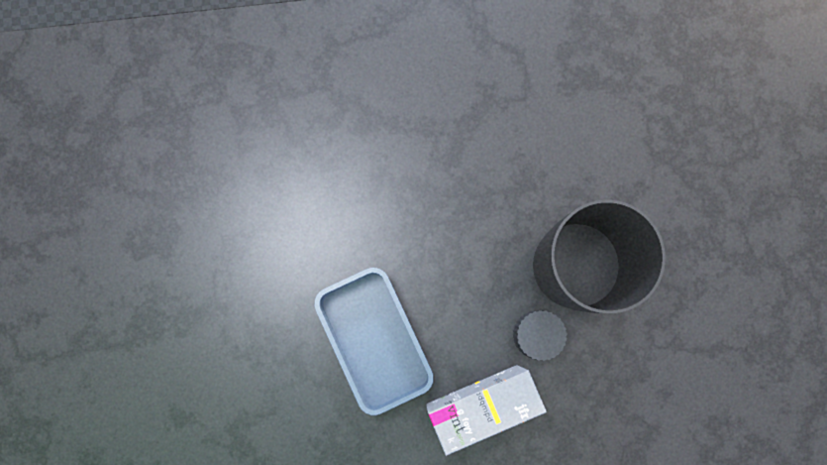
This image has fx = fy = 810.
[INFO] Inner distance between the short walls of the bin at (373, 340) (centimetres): 11cm
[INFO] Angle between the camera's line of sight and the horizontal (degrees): 84 deg
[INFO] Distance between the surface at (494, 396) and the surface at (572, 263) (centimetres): 15cm
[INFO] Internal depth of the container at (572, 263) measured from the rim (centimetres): 11cm
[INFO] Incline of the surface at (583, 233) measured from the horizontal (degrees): 0 deg
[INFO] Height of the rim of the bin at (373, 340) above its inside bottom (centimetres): 3cm
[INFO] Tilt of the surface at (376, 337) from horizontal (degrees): 0 deg
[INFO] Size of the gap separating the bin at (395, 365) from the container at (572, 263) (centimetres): 11cm
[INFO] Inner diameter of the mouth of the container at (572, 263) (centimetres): 8cm
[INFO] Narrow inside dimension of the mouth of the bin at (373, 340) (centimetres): 6cm
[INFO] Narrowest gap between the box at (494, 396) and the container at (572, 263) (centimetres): 6cm
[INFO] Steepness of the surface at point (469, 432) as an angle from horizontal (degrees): 0 deg
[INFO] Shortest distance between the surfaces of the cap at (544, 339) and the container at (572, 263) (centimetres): 1cm
